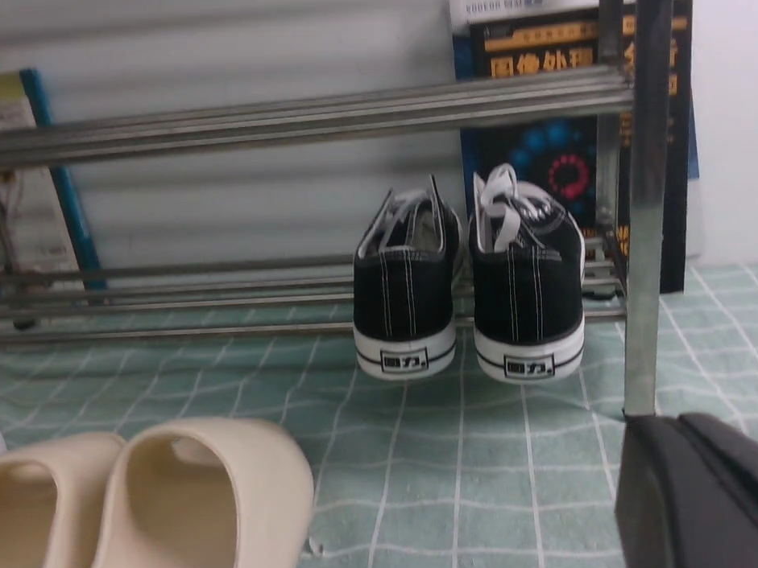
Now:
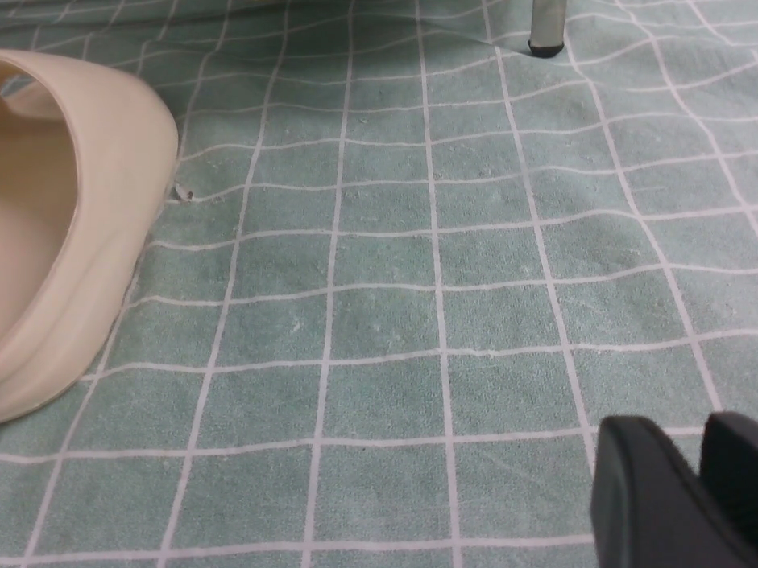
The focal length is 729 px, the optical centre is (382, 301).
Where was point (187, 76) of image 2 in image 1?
[323, 428]
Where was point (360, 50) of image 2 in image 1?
[470, 405]
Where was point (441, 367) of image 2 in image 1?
out of view
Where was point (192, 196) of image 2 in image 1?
[322, 550]
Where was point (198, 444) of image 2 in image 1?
out of view
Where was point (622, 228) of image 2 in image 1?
out of view
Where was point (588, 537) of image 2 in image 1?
out of view
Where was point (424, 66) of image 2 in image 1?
[528, 426]
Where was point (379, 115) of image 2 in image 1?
[490, 476]
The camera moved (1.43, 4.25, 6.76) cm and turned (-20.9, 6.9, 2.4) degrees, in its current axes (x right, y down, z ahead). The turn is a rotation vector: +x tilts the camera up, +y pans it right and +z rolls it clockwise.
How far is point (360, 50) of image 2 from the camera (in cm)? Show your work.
In image 1: (470, 405)
Lens distortion: small
Corrected for the turn = (470, 405) rotated by (20.9, -6.9, -2.4) degrees = (380, 134)
Disparity in y = 134 - 50 = 84 px
Pixels from centre = 134 - 301 = -167 px
Depth = (focal length * move down - pixels from centre * move ahead) / disparity = (729 * 4.25 - (-167) * 6.76) / 84 = (3098.25 - (-1128.92)) / 84 = 4227.17 / 84 = 50.3 cm
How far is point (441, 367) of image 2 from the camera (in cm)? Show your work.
In image 1: out of view, so can't triangulate
Depth ~ 28.9 cm
